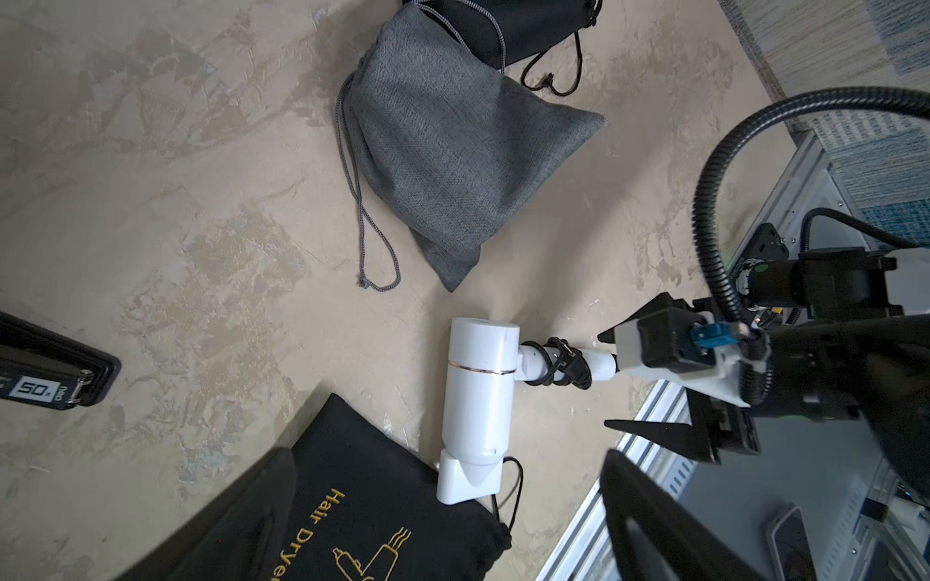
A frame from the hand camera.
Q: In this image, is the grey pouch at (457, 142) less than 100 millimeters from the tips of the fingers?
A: No.
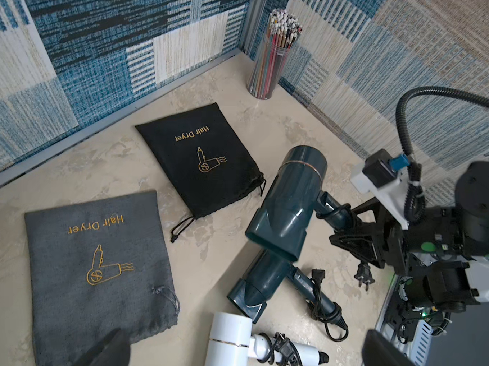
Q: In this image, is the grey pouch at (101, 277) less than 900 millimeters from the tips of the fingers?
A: Yes.
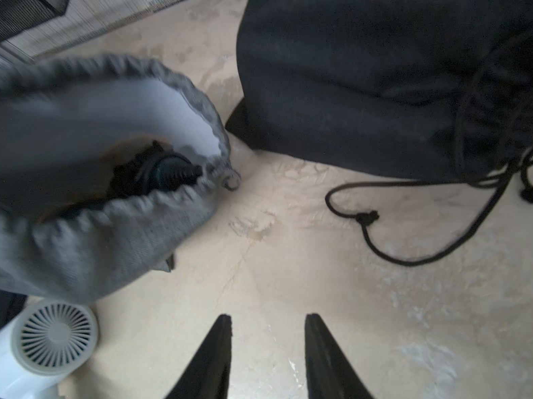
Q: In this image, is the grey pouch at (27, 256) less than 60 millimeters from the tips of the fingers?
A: No.
